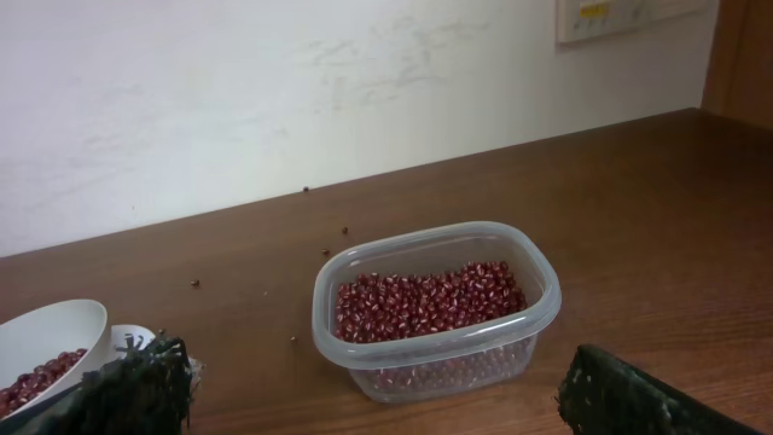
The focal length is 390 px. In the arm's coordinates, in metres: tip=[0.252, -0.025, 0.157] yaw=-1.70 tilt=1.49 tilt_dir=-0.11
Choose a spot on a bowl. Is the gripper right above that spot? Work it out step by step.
Bowl: pixel (447, 363)
Spot straight below the gripper: below the picture
Error right in the picture ≈ 0.014 m
Error up in the picture ≈ 0.100 m
Picture right, in the arm's axes = (cos(yaw), sin(yaw)) = (cos(-1.70), sin(-1.70)) = (-0.129, -0.992)
Picture up, in the arm's axes = (-sin(yaw), cos(yaw)) = (0.992, -0.129)
Move = error right × picture right + error up × picture up = 0.014 × (-0.129, -0.992) + 0.100 × (0.992, -0.129) = (0.097, -0.027) m
Target = tip + move = (0.252, -0.025) + (0.097, -0.027) = (0.349, -0.052) m
Distance to move = √(0.097² + (-0.027)²) = 0.101 m
Lined up (within 0.02 m)? 0.101 ≥ 0.02, so no
